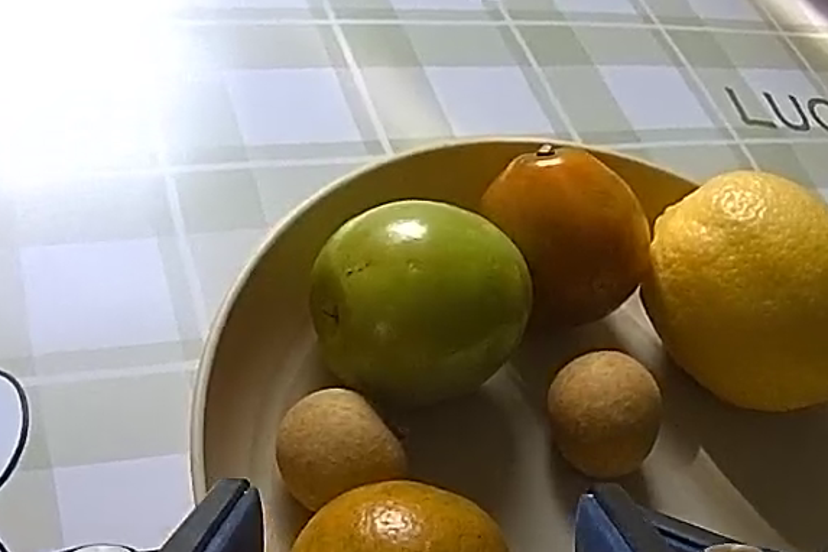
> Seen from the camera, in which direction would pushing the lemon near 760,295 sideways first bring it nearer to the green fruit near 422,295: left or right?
Left
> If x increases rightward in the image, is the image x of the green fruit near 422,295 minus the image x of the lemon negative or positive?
Negative
